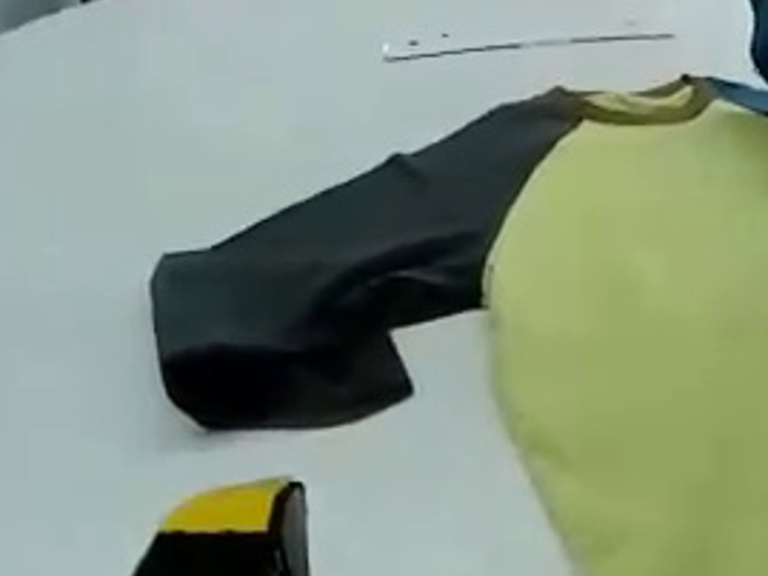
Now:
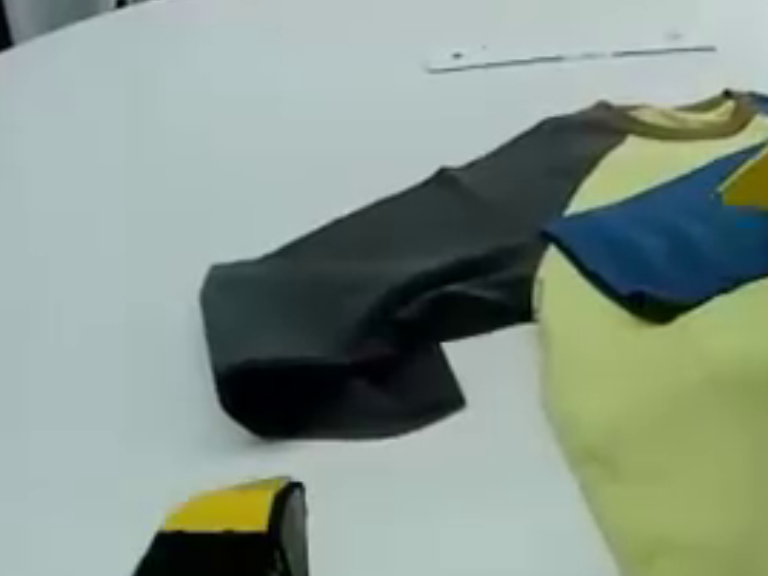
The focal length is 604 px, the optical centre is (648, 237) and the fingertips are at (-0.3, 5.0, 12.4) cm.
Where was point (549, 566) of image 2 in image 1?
[503, 560]
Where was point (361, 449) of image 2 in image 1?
[307, 438]
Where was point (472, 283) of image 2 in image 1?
[422, 269]
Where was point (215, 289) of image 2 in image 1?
[165, 279]
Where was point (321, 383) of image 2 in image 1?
[267, 371]
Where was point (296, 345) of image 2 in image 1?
[243, 333]
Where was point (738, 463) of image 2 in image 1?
[695, 453]
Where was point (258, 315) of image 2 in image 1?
[207, 304]
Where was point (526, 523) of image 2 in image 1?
[477, 516]
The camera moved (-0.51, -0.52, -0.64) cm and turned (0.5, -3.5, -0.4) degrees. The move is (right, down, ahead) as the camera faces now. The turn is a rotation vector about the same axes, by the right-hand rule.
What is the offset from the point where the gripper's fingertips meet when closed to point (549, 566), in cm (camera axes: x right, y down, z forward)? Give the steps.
In image 1: (503, 560)
Lens distortion: too large to triangulate
Depth ≈ 18.6 cm
Right of the camera ≈ -3.5 cm
Down from the camera ≈ 11.5 cm
From the fingertips = (right, down, depth) - fingertips = (-3.5, 11.5, 18.6) - (-0.3, 5.0, 12.4) = (-3.2, 6.5, 6.2) cm
Between the fingers? no
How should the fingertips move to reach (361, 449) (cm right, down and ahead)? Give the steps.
In image 1: (307, 438)
Lens distortion: too large to triangulate
Depth ≈ 21.1 cm
Right of the camera ≈ -11.5 cm
Down from the camera ≈ 8.5 cm
From the fingertips = (right, down, depth) - fingertips = (-11.5, 8.5, 21.1) - (-0.3, 5.0, 12.4) = (-11.2, 3.5, 8.7) cm
Between the fingers? no
